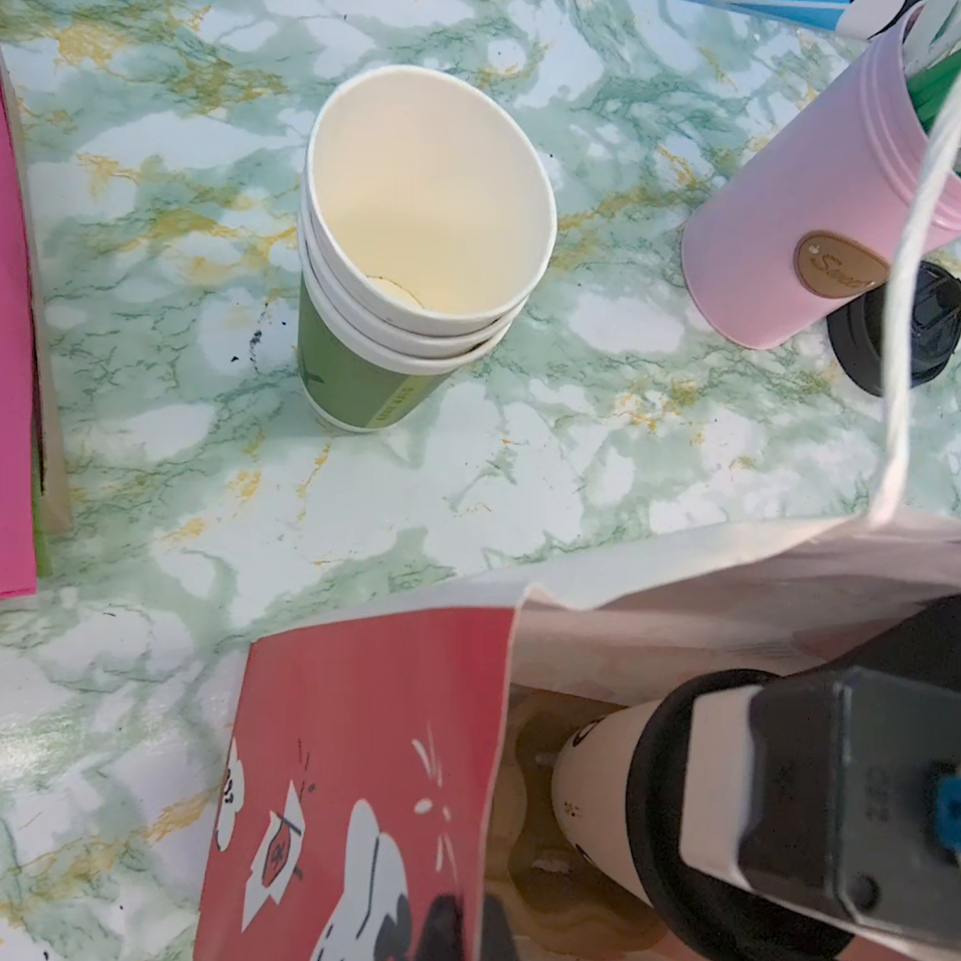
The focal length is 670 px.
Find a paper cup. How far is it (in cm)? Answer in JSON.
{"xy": [429, 194], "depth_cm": 26.1}
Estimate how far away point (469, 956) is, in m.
0.08
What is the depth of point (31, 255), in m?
0.27
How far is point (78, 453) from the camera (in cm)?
30.9
